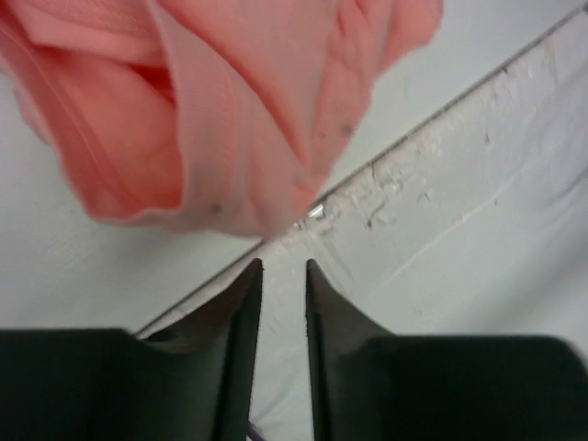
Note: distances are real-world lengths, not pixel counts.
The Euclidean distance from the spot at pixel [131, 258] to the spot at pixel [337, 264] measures 14.1 cm.
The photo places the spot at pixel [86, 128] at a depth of 10.8 cm.
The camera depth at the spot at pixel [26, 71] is 10.1 cm.
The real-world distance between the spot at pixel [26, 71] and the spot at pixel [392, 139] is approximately 21.5 cm.
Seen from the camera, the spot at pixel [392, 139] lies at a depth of 25.9 cm.
